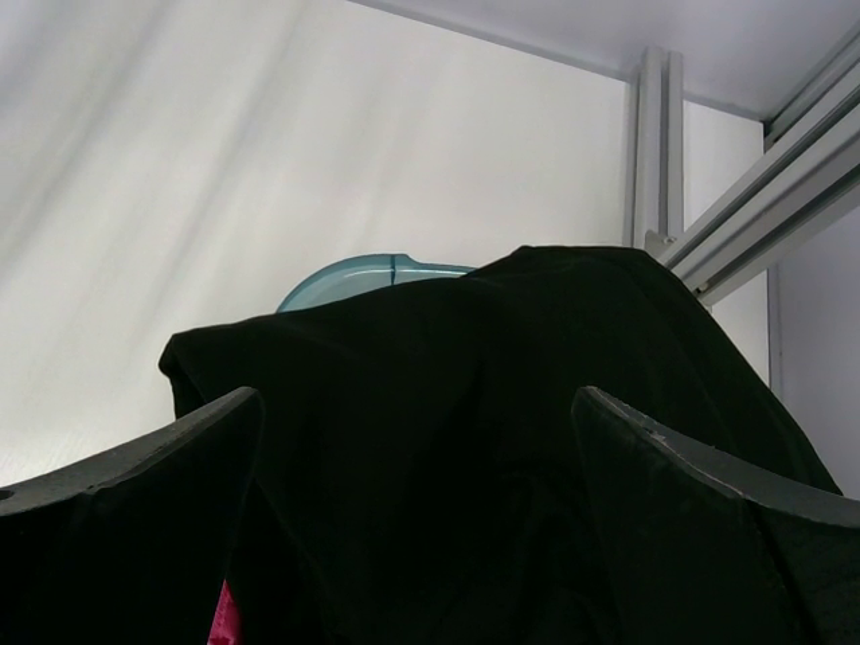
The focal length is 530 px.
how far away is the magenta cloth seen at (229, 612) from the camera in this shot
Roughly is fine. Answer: 25 cm
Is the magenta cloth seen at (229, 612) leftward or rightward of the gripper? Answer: Left
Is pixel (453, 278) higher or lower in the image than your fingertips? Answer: Higher
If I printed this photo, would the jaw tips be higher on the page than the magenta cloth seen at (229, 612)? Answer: Yes
